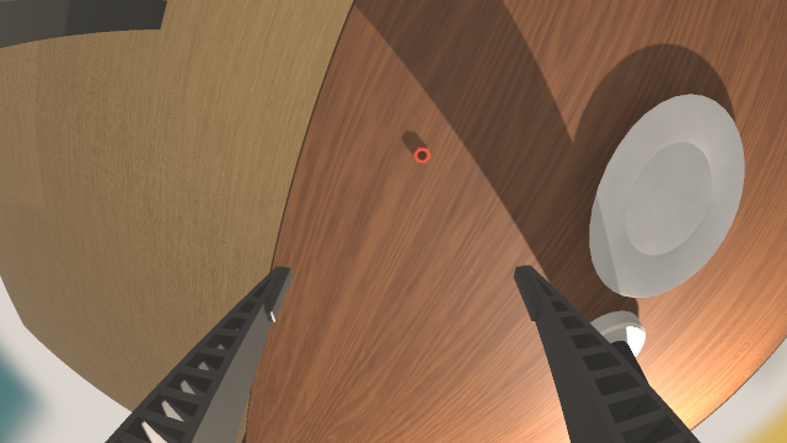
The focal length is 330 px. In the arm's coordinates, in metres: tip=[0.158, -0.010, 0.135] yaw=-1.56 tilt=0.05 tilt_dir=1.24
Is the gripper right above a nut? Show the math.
Nut: pixel (422, 159)
Going straight down, the gripper lands at: (410, 164)
Offset right in the picture ≈ 0.008 m
Offset up in the picture ≈ 0.005 m
Picture right, in the arm's axes = (cos(yaw), sin(yaw)) = (cos(-1.56), sin(-1.56)) = (0.011, -1.000)
Picture up, in the arm's axes = (-sin(yaw), cos(yaw)) = (1.000, 0.011)
Move = offset right * picture right + offset up * picture up = 0.008 * (0.011, -1.000) + 0.005 * (1.000, 0.011) = (0.005, -0.008) m
New position = tip + move = (0.158, -0.010) + (0.005, -0.008) = (0.163, -0.018) m
Length of the move = sqrt(0.005^2 + (-0.008)^2) = 0.009 m
Lined up (within 0.02 m)? 0.009 < 0.02, so yes
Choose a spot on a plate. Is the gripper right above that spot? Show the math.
Plate: pixel (667, 197)
Going straight down, the gripper lands at: (410, 164)
Offset right in the picture ≈ 0.210 m
Offset up in the picture ≈ -0.015 m
Picture right, in the arm's axes = (cos(yaw), sin(yaw)) = (cos(-1.56), sin(-1.56)) = (0.011, -1.000)
Picture up, in the arm's axes = (-sin(yaw), cos(yaw)) = (1.000, 0.011)
Move = offset right * picture right + offset up * picture up = 0.210 * (0.011, -1.000) + (-0.015) * (1.000, 0.011) = (-0.013, -0.210) m
New position = tip + move = (0.158, -0.010) + (-0.013, -0.210) = (0.145, -0.220) m
Length of the move = sqrt((-0.013)^2 + (-0.210)^2) = 0.210 m
Lined up (within 0.02 m)? 0.210 >= 0.02, so no
